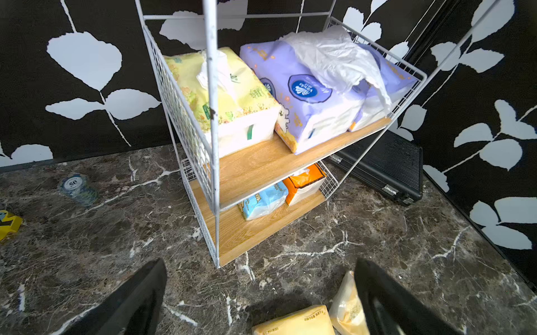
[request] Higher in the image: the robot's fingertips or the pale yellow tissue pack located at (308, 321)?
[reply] the robot's fingertips
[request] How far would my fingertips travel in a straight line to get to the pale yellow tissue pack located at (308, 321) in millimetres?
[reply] 282 millimetres
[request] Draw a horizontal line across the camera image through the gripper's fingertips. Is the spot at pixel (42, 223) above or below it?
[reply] above
